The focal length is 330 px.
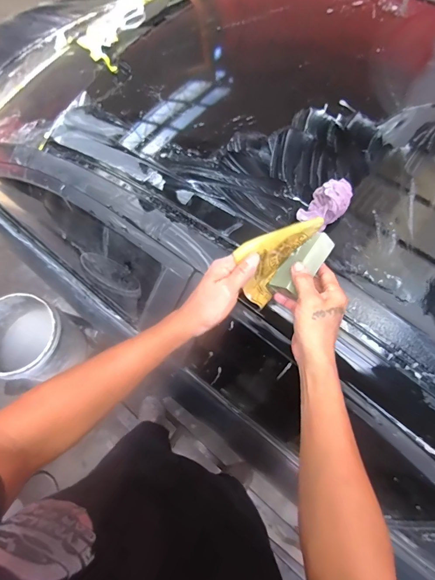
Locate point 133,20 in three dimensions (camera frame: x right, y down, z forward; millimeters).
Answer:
(-307, -987, 1192)

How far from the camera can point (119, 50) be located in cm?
105.6

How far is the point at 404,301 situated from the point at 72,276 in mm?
1016

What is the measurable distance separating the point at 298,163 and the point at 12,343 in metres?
1.310

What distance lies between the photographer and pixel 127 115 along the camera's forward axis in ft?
2.709

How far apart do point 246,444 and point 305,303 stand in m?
1.173

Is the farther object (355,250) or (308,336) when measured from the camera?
(355,250)

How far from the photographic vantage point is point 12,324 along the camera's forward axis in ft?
4.313

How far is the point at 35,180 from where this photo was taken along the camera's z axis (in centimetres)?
90.8

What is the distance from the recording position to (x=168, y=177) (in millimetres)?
726

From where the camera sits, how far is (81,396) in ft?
1.222

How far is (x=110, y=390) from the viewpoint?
15.20 inches

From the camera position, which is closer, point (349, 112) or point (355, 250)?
point (355, 250)

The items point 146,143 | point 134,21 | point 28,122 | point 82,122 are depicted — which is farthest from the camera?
point 146,143

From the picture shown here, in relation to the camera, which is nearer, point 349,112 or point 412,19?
point 349,112

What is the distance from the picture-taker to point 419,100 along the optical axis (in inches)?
29.85

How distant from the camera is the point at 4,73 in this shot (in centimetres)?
142.6

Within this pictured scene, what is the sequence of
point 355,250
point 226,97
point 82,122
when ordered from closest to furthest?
point 355,250 → point 82,122 → point 226,97

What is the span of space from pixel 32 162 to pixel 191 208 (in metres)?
0.508

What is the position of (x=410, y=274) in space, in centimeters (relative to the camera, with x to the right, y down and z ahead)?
(36.2, -2.8, 61.0)

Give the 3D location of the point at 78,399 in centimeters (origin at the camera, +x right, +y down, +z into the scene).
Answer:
(-15.8, 12.5, 37.0)

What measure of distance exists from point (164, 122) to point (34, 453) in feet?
5.025

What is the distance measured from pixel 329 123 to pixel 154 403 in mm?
1166
